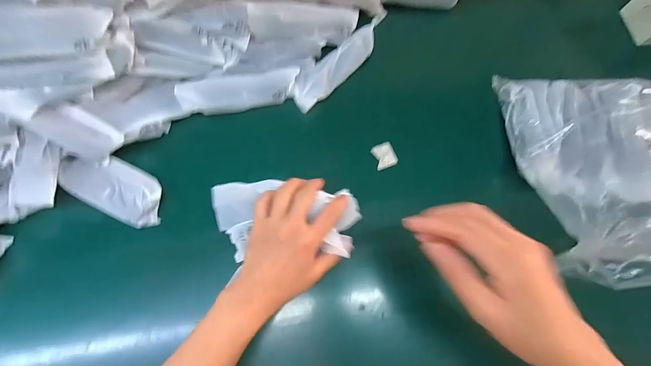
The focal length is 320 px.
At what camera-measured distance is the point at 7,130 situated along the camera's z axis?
315 millimetres

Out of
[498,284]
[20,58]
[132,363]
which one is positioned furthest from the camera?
[132,363]

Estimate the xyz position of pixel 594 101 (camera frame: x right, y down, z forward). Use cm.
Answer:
(32.3, -9.8, 38.4)

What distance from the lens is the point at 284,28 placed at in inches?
15.42

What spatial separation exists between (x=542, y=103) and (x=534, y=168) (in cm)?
8.2

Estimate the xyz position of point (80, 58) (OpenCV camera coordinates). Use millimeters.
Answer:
(-237, -121, 310)

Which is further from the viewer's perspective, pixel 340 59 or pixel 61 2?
pixel 340 59

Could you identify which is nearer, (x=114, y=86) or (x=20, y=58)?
(x=20, y=58)

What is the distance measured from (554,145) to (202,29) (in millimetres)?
436

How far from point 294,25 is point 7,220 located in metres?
0.39

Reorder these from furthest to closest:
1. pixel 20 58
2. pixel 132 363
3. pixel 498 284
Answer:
pixel 132 363 → pixel 20 58 → pixel 498 284

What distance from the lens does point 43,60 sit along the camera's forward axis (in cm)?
30.9

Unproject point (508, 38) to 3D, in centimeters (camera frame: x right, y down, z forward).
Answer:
(35.0, -27.5, 61.0)

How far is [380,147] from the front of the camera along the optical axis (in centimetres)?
40.8

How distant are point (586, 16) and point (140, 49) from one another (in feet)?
2.14

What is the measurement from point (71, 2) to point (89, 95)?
0.293ft

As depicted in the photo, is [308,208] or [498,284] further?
[308,208]

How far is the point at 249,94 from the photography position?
0.40 meters

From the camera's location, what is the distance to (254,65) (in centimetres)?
41.4

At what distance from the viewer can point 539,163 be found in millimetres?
368

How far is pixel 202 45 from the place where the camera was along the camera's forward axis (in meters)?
0.38

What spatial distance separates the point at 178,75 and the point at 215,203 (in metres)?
0.18

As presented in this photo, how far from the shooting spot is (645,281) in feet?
0.74
